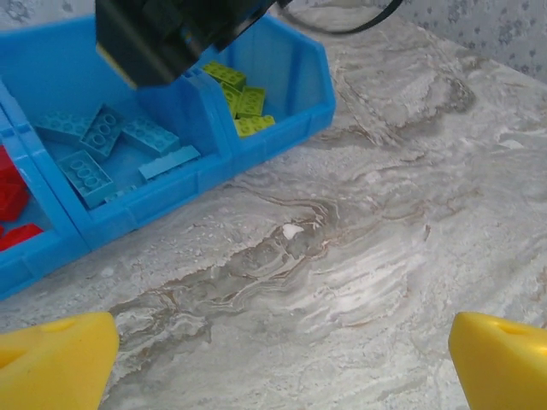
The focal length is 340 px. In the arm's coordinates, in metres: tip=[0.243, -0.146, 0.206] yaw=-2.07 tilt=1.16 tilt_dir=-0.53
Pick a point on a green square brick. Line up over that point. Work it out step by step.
Green square brick: pixel (253, 97)
Where the gripper would land: below the image
Gap right in the image: about -0.029 m
Gap up in the image: about 0.387 m
Image right, in the arm's axes = (cos(yaw), sin(yaw)) = (cos(-2.07), sin(-2.07)) = (-0.479, -0.878)
Image up, in the arm's axes = (-sin(yaw), cos(yaw)) = (0.878, -0.479)
Move = gap right * image right + gap up * image up = -0.029 * (-0.479, -0.878) + 0.387 * (0.878, -0.479) = (0.354, -0.160) m
Goal = tip + move = (0.243, -0.146) + (0.354, -0.160) = (0.597, -0.306) m
Length of the move = sqrt(0.354^2 + (-0.160)^2) = 0.388 m
Lined up before moving (within 0.02 m)? 0.388 >= 0.02, so no
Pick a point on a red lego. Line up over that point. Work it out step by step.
Red lego: pixel (14, 196)
Where the gripper would land: below the image
Gap right in the image: about -0.249 m
Gap up in the image: about 0.181 m
Image right, in the arm's axes = (cos(yaw), sin(yaw)) = (cos(-2.07), sin(-2.07)) = (-0.479, -0.878)
Image up, in the arm's axes = (-sin(yaw), cos(yaw)) = (0.878, -0.479)
Move = gap right * image right + gap up * image up = -0.249 * (-0.479, -0.878) + 0.181 * (0.878, -0.479) = (0.278, 0.132) m
Goal = tip + move = (0.243, -0.146) + (0.278, 0.132) = (0.521, -0.014) m
Length of the move = sqrt(0.278^2 + 0.132^2) = 0.308 m
Lined up before moving (within 0.02 m)? 0.308 >= 0.02, so no
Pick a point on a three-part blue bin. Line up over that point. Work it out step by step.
Three-part blue bin: pixel (54, 72)
Where the gripper would land: below the image
Gap right in the image: about -0.255 m
Gap up in the image: about 0.330 m
Image right, in the arm's axes = (cos(yaw), sin(yaw)) = (cos(-2.07), sin(-2.07)) = (-0.479, -0.878)
Image up, in the arm's axes = (-sin(yaw), cos(yaw)) = (0.878, -0.479)
Move = gap right * image right + gap up * image up = -0.255 * (-0.479, -0.878) + 0.330 * (0.878, -0.479) = (0.412, 0.066) m
Goal = tip + move = (0.243, -0.146) + (0.412, 0.066) = (0.655, -0.080) m
Length of the move = sqrt(0.412^2 + 0.066^2) = 0.417 m
Lined up before moving (within 0.02 m)? 0.417 >= 0.02, so no
